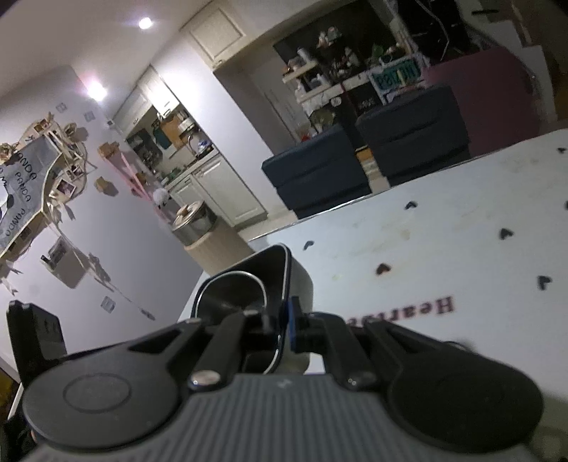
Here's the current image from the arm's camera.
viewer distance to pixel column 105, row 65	127 cm.
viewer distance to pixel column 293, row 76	173 cm.
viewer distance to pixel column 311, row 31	162 cm.
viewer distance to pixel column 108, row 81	151 cm.
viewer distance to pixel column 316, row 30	160 cm.
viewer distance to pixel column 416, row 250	41 cm.
